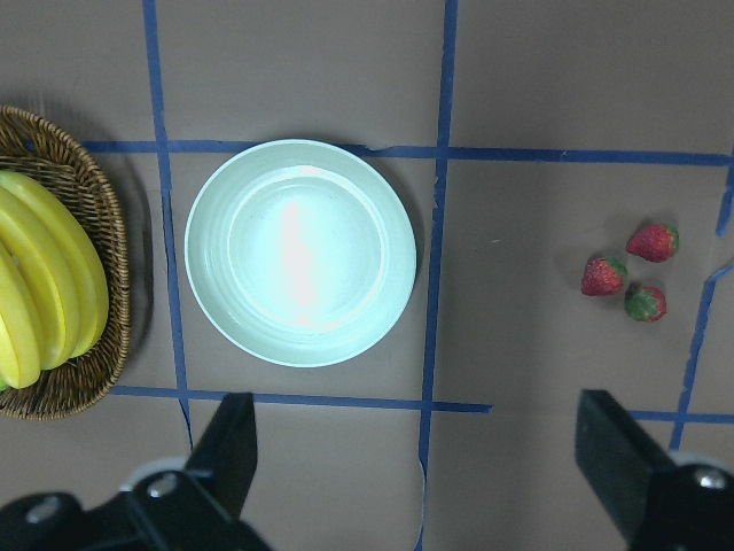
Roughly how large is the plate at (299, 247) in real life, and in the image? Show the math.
Actual span ~ 19.7 cm
Edges: (185, 253), (415, 253)
Span in the image = 415 - 185 = 230 px
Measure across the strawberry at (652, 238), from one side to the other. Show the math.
Actual span ~ 2.9 cm
Edges: (652, 225), (652, 261)
Span in the image = 261 - 225 = 36 px
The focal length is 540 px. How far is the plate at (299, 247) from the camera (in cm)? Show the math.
Distance from the camera = focal length * actual span / span in the image = 540 * 19.7 / 230 = 46.3 cm
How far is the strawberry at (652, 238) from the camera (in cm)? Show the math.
Distance from the camera = focal length * actual span / span in the image = 540 * 2.9 / 36 = 43.5 cm
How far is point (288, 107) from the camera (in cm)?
44.1
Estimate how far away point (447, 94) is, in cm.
43.2
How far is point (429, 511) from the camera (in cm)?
54.7
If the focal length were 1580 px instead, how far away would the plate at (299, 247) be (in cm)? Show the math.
Distance from the camera = focal length * actual span / span in the image = 1580 * 19.7 / 230 = 135.3 cm
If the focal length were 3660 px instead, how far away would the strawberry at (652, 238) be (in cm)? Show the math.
Distance from the camera = focal length * actual span / span in the image = 3660 * 2.9 / 36 = 294.8 cm
